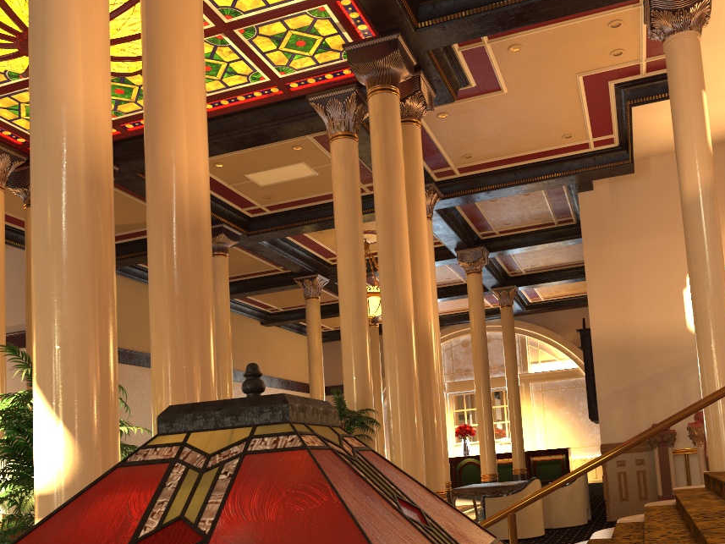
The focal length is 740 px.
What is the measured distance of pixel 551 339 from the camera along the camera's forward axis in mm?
23723

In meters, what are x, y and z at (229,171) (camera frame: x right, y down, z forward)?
(-2.16, -1.58, 12.52)

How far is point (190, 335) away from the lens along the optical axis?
4069 mm

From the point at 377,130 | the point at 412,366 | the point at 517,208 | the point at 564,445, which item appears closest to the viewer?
the point at 412,366

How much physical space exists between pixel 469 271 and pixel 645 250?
4440mm

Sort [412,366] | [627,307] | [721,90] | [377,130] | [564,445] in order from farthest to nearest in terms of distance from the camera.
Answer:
1. [564,445]
2. [627,307]
3. [721,90]
4. [377,130]
5. [412,366]

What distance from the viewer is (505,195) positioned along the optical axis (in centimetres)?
1341

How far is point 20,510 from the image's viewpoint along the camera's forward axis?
3.78 meters

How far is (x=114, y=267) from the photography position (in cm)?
356

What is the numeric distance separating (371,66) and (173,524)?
27.9 feet

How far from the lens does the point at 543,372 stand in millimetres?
23646

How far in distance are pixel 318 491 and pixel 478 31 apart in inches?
341

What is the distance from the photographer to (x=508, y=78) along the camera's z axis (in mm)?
10112

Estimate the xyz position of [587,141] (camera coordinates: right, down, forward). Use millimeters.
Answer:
(3592, -2075, 12073)

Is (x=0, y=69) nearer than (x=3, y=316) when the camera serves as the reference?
Yes

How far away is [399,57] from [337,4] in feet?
2.76

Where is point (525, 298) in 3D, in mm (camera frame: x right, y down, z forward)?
(5137, 814, 23014)

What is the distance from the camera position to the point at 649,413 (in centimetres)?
1212

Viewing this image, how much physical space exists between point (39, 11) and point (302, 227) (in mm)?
10737

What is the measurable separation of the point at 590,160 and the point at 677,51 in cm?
487

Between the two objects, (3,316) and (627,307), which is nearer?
(3,316)

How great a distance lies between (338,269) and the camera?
9183 mm

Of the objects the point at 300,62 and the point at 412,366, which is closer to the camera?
the point at 412,366
